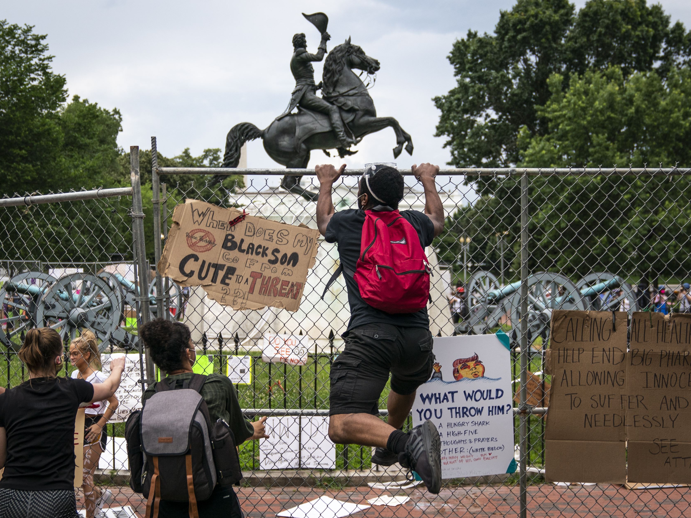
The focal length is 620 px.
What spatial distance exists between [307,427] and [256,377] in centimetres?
302

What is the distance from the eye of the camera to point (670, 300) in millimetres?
5751

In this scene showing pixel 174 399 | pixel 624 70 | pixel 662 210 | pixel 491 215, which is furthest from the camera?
pixel 624 70

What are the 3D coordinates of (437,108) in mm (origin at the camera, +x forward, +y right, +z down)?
(30881, 4525, -7432)

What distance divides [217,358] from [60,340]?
3322 millimetres

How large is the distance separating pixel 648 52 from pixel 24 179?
89.6 ft

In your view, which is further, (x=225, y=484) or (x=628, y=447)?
(x=628, y=447)

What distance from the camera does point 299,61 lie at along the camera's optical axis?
11213 millimetres

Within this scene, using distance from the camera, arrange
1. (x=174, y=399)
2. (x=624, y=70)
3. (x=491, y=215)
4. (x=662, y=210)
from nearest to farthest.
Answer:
(x=174, y=399) < (x=491, y=215) < (x=662, y=210) < (x=624, y=70)

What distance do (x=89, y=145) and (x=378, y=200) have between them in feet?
99.0

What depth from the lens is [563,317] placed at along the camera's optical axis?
3.58m

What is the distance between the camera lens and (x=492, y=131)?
2928 cm

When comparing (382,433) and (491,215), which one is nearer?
(382,433)

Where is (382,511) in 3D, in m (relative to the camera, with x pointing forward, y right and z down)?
(4.60, 0.27, 1.87)

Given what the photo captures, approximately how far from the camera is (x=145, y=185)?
37716mm

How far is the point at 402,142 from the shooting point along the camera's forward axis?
1138 cm

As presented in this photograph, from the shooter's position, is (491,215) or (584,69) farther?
(584,69)

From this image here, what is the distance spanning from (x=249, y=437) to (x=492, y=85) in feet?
92.9

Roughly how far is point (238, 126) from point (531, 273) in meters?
5.87

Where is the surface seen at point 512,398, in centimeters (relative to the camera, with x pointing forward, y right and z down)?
(404, 108, 90)

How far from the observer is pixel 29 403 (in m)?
2.79

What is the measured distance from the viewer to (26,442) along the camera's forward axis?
9.09ft

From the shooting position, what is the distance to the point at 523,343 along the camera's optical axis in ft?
11.2
